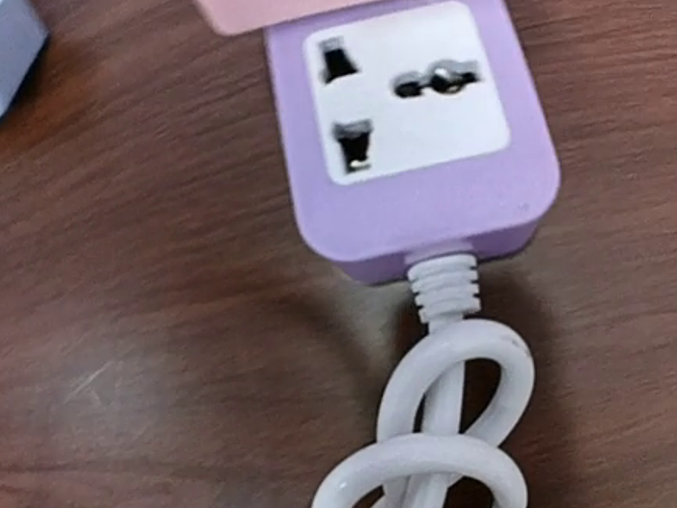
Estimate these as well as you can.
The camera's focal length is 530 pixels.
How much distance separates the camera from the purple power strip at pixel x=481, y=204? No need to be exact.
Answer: 9 centimeters
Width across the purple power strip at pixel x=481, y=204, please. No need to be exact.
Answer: 5 centimeters
